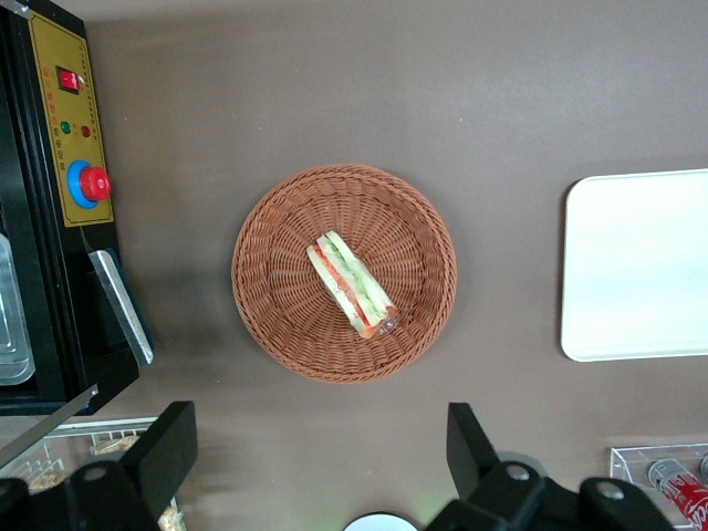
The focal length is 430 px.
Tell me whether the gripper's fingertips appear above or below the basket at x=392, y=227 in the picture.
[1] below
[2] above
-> [1]
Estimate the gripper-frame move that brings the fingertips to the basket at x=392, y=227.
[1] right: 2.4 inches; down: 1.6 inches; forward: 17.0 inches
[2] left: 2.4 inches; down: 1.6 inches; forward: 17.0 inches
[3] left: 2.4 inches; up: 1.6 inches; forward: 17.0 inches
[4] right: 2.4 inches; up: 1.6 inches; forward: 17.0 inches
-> [4]
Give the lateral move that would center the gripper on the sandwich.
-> Right: 0.7 inches.
